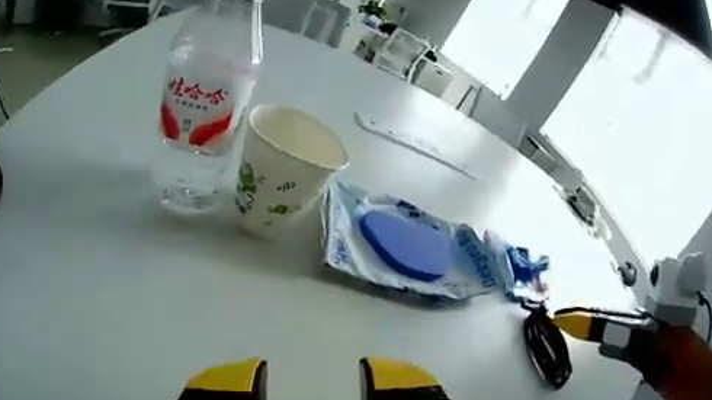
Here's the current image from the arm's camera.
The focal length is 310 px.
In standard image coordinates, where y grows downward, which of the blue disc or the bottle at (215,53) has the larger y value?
the blue disc
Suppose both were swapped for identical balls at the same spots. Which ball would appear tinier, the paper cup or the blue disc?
the blue disc
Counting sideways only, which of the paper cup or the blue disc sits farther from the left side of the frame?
the blue disc
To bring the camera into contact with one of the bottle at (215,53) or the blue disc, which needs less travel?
the bottle
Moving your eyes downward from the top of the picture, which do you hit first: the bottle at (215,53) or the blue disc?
the bottle
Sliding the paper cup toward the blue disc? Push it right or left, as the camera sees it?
right
